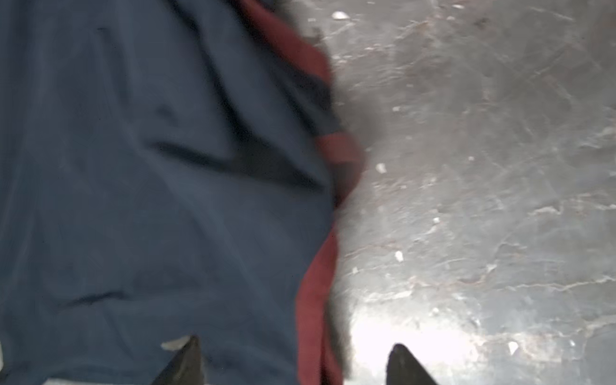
(1) Say which is nearer to the lens: point x=115, y=353 or point x=135, y=139.
Solution: Point x=135, y=139.
(2) Compared with point x=246, y=246, is point x=269, y=331 farther from the camera? Answer yes or no.
Solution: Yes.
(3) If I'm looking through this camera, how far away is the maroon hem @ x=317, y=309?
Solution: 202 millimeters.
